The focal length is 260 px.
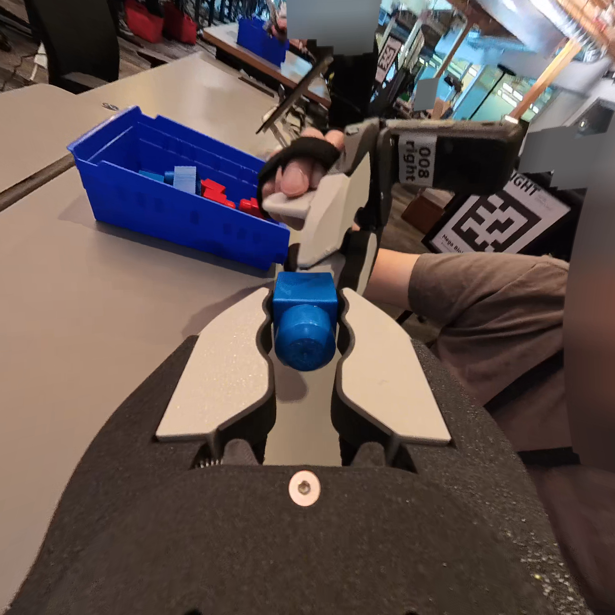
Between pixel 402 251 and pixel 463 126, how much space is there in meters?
2.57

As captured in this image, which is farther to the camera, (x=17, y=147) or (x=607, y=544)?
(x=17, y=147)

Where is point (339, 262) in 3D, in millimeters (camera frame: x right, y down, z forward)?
(25, -36, 206)

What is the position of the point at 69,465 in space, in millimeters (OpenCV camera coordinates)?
(-197, 131, 213)

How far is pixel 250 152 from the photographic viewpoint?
0.84 m

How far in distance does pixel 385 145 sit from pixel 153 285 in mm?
326

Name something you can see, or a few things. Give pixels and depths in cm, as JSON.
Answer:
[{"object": "grey table", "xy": [100, 316], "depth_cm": 29.8}, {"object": "glossy blue block", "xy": [303, 321], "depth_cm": 11.1}]

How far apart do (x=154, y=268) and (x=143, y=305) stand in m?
0.07

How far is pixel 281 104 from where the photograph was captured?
63.1 centimetres

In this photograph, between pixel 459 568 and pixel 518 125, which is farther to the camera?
pixel 518 125

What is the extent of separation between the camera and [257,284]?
1.445ft

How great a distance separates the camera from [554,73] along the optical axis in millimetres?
4278

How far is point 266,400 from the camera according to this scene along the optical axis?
71 mm

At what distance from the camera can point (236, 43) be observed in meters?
1.50

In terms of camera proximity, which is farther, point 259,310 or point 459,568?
point 259,310

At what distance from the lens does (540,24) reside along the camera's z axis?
4.09 metres

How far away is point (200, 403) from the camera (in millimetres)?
69

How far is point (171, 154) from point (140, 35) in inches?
179.42
